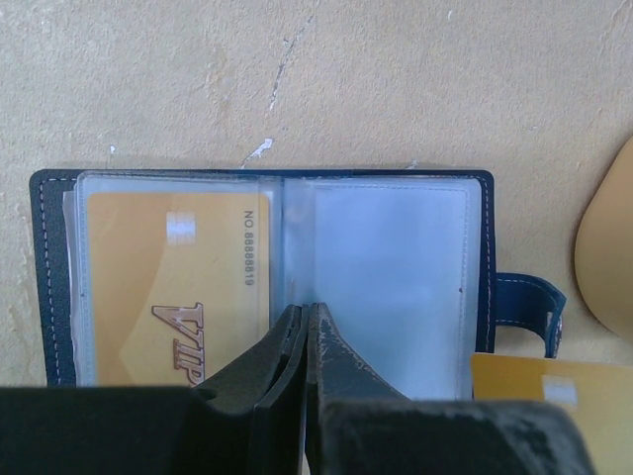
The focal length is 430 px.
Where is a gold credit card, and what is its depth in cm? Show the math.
Pixel: (177, 242)
Endpoints: (91, 288), (268, 288)
Size in the image = 268 - 91 = 177 px
Real size ≈ 5.4 cm
Depth = focal length × real size / size in the image = 430 × 5.4 / 177 = 13.1 cm
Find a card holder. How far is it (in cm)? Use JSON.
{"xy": [372, 228], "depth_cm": 14.6}
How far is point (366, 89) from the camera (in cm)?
15.4
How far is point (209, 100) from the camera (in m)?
0.142
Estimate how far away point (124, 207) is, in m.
0.129
